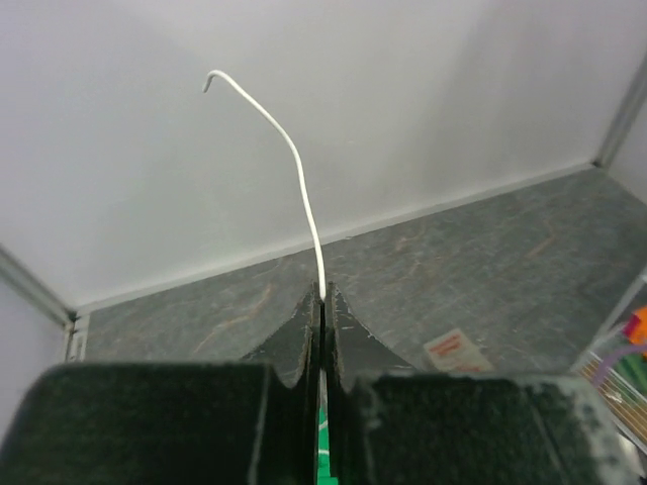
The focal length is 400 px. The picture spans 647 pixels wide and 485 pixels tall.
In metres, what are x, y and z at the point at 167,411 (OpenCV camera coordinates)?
(-0.013, 0.013, 0.031)

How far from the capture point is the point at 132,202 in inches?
25.40

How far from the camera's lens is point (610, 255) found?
708 mm

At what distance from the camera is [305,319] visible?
10.7cm

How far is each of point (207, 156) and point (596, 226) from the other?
28.59 inches

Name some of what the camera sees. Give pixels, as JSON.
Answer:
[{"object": "white wire", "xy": [304, 194]}]

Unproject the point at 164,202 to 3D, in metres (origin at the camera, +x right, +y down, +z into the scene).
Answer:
(-0.277, -0.069, 0.662)

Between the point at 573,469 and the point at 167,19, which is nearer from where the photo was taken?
the point at 573,469

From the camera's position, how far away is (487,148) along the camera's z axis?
78.5 centimetres

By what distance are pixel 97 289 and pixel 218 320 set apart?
0.838 feet

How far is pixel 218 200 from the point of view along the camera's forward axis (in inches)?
27.13

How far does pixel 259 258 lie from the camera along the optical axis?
789 millimetres

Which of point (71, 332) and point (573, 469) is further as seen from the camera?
point (71, 332)

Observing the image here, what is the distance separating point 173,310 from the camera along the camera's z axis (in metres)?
0.727

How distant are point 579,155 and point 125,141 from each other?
35.76 inches

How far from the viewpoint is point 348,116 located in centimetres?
64.9

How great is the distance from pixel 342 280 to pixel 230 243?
8.87 inches

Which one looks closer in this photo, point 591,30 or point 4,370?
point 4,370
